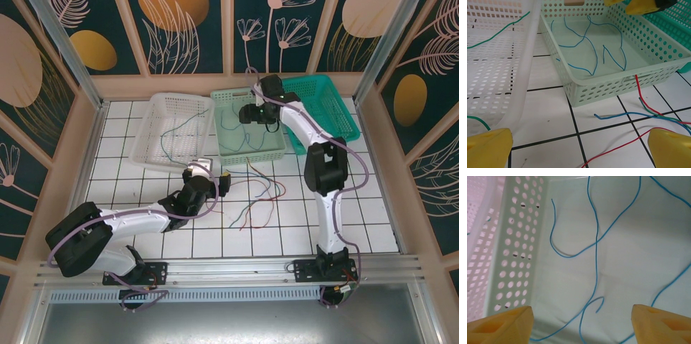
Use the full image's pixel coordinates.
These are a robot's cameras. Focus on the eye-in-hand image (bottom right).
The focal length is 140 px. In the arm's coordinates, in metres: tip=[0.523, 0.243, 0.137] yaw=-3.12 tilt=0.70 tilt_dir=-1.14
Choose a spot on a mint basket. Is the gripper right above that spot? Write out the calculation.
Mint basket: at (515, 246)
Going straight down, the gripper lands at: (606, 297)
Gap right in the image ≈ -0.118 m
Gap up in the image ≈ 0.075 m
Image right, in the arm's axes = (cos(yaw), sin(yaw)) = (cos(-3.12), sin(-3.12)) = (-1.000, -0.022)
Image up, in the arm's axes = (-sin(yaw), cos(yaw)) = (0.022, -1.000)
Move = gap right × image right + gap up × image up = -0.118 × (-1.000, -0.022) + 0.075 × (0.022, -1.000) = (0.120, -0.072) m
Goal = tip + move = (0.523, 0.243) + (0.120, -0.072) = (0.643, 0.171) m
Distance to move = √(0.120² + (-0.072)²) = 0.140 m
Lined up (within 0.02 m)? 0.140 ≥ 0.02, so no
